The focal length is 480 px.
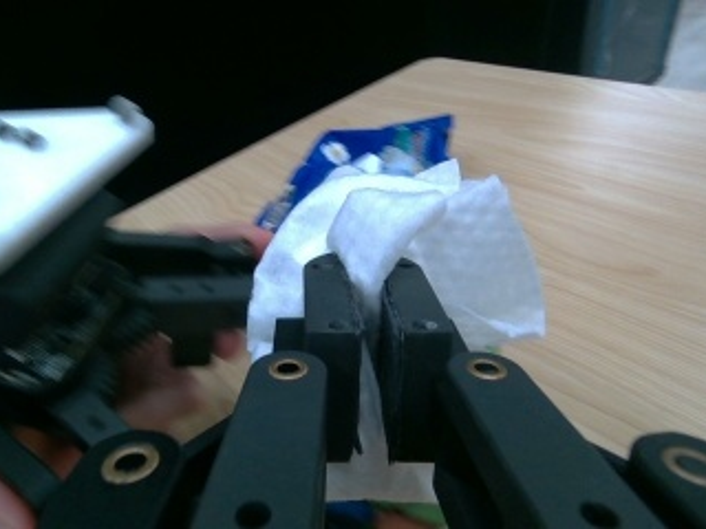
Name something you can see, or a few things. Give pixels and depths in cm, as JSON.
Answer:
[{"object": "wipe", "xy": [426, 250], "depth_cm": 11.6}]

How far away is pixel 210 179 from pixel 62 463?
36.6cm

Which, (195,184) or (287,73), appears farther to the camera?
(287,73)

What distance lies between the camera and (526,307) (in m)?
0.145

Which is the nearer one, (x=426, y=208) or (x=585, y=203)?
(x=426, y=208)

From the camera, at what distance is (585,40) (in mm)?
1265

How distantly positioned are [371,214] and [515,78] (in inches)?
19.67

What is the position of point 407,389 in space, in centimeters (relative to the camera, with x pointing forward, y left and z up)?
(7.9, -0.9, -2.0)

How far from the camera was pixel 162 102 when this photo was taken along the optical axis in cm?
67.2

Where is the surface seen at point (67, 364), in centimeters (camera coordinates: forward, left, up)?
(12.3, 7.7, -2.7)

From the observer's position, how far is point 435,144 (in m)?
0.349

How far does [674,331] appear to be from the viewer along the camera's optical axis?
252 mm

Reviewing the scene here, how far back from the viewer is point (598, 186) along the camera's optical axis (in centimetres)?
35.6

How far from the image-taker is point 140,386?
17.8 centimetres

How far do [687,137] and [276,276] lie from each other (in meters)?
0.398

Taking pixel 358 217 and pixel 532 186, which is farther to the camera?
pixel 532 186

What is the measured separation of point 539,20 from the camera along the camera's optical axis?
47.03 inches

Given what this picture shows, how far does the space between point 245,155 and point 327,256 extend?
0.411m
